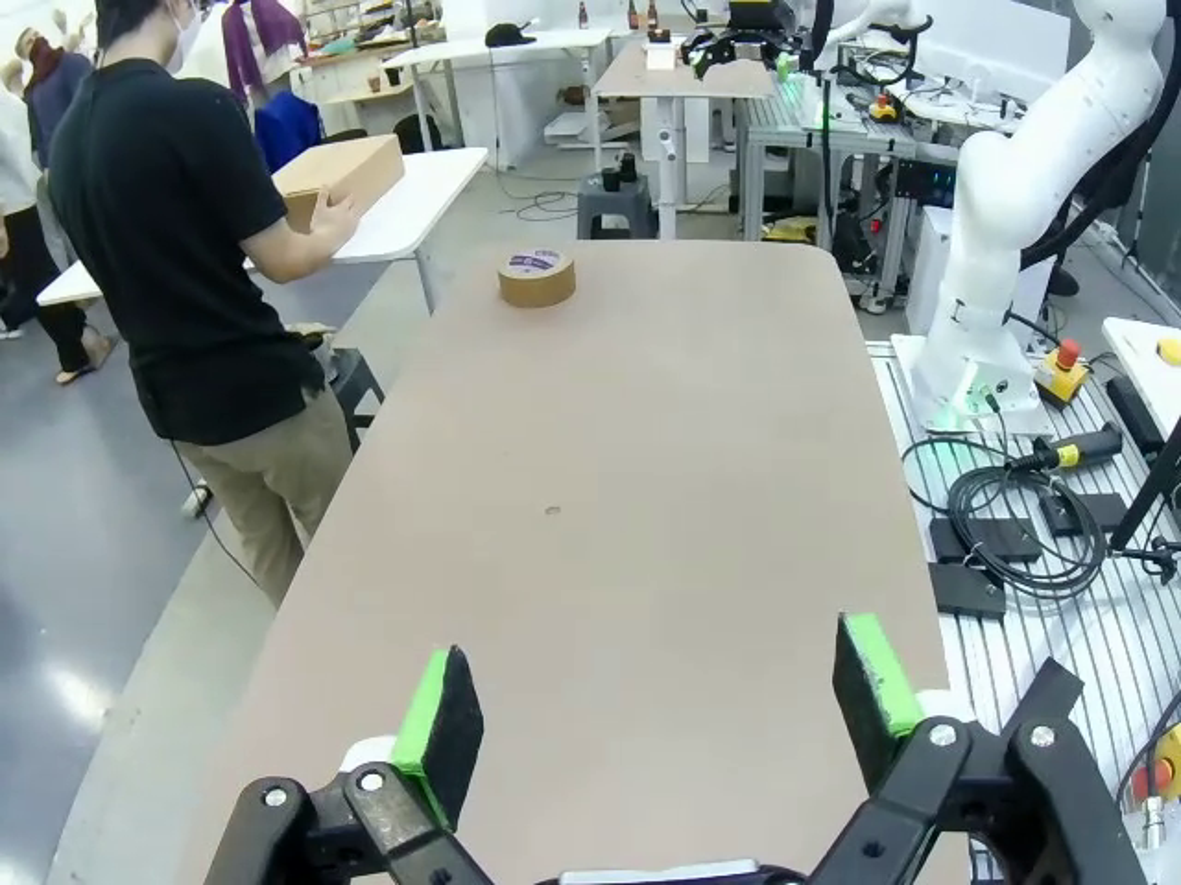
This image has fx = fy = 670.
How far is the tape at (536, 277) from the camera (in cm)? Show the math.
Physical span ≈ 10.6 cm
Opposite edges: (499, 278), (574, 278)
Apparent span = 574 - 499 = 75 px
Depth = focal length · physical span / apparent span = 670 · 10.6 / 75 = 94.7 cm
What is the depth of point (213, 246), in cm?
79.6
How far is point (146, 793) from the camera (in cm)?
122.1
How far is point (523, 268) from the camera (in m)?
0.92
